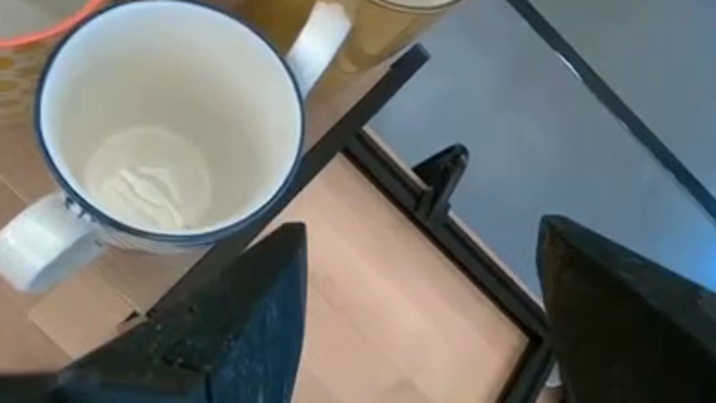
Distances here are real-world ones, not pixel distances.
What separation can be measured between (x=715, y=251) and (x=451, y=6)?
82.38 inches

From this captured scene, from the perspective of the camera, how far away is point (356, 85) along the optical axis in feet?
1.034

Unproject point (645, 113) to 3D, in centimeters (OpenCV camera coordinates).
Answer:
(96.7, -29.7, 196.5)

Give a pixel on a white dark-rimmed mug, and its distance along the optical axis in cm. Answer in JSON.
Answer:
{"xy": [170, 124], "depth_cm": 24.5}

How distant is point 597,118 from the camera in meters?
1.871

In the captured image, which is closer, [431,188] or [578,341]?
[578,341]

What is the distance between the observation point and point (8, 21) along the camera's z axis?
27.4 cm

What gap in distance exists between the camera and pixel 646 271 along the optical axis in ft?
0.274

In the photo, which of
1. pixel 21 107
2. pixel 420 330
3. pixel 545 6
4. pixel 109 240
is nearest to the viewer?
pixel 109 240

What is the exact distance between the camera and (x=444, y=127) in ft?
5.296

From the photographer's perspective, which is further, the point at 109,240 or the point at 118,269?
the point at 118,269

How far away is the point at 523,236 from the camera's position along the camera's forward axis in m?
1.652

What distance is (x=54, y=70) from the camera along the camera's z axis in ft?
0.594

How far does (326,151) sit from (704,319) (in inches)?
9.63

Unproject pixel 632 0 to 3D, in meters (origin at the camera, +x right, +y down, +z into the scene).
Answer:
(0.989, -0.722, 2.071)

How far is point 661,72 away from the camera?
6.720 ft

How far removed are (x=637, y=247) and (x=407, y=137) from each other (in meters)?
0.835

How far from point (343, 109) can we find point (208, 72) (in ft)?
0.349
